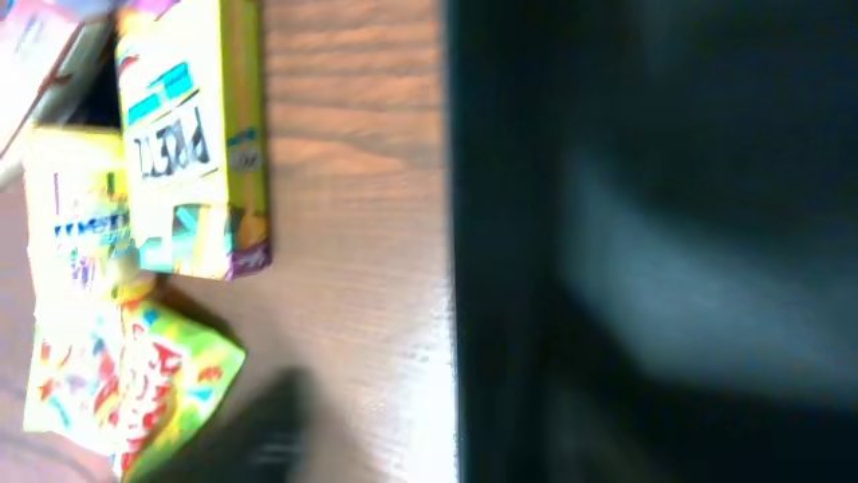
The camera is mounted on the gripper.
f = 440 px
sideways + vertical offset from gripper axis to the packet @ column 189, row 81 Left by 10.8 centimeters and up by 5.5 centimeters.
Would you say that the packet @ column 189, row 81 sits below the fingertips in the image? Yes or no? No.
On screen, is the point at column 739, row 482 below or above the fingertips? Below.
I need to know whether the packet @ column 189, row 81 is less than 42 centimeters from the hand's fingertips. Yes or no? Yes.
